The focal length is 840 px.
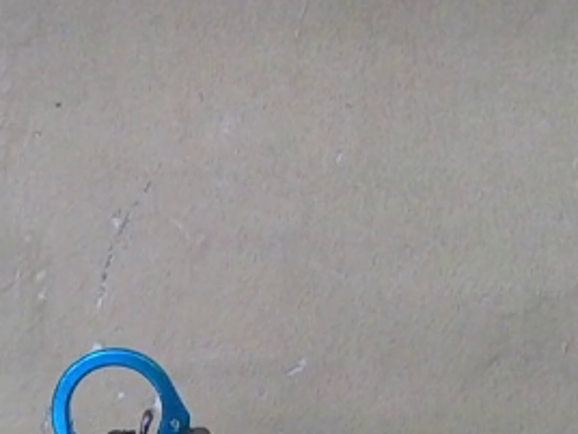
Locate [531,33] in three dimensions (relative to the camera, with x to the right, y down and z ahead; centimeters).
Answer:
(7.0, -5.3, 25.8)

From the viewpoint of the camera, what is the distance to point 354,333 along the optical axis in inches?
9.03

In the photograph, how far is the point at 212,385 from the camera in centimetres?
21.9

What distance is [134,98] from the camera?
23.2cm

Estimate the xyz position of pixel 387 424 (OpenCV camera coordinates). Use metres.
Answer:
(0.026, 0.056, 0.226)

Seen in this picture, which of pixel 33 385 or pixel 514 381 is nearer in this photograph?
pixel 33 385

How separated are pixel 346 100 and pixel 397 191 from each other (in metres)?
0.029

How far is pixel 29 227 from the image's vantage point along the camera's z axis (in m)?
0.220

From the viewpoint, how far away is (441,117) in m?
0.247

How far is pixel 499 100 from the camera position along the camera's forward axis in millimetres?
251

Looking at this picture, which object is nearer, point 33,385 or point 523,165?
point 33,385

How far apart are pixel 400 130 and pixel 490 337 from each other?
0.207 feet

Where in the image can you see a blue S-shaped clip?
(173, 415)

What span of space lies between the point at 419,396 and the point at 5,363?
4.38 inches

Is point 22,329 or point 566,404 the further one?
point 566,404

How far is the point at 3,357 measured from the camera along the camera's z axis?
0.693 ft

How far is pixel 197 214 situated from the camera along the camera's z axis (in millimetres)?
229

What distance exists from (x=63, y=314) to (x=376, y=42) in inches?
4.59
